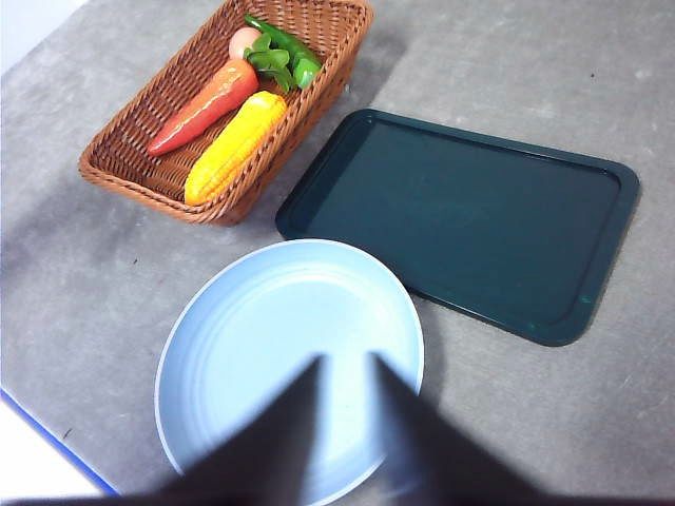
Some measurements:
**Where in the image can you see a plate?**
(x=223, y=328)

